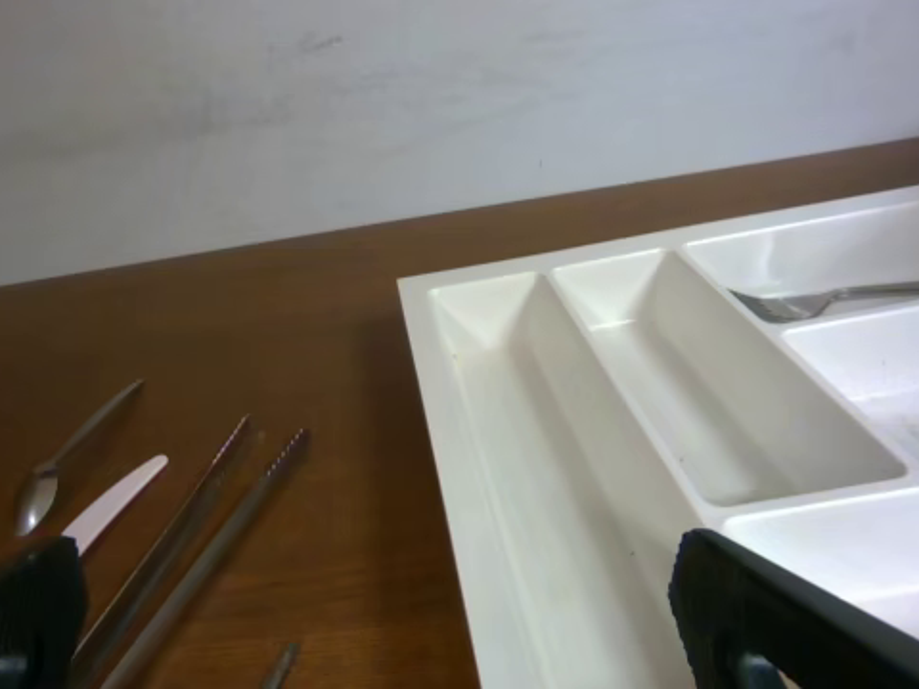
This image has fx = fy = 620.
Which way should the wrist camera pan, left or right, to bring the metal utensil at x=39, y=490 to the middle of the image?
left

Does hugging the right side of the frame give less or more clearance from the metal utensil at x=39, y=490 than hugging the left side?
more

